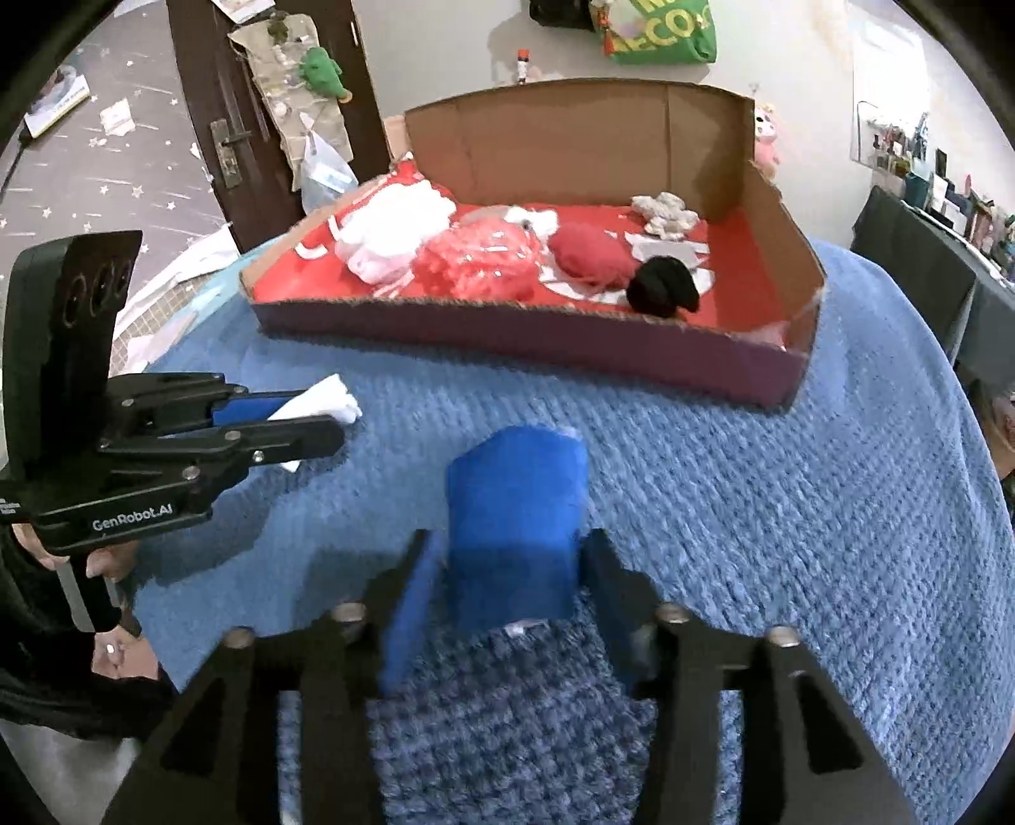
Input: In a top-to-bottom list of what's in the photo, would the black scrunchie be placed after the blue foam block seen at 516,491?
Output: No.
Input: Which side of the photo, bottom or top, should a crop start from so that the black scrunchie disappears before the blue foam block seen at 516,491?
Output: Top.
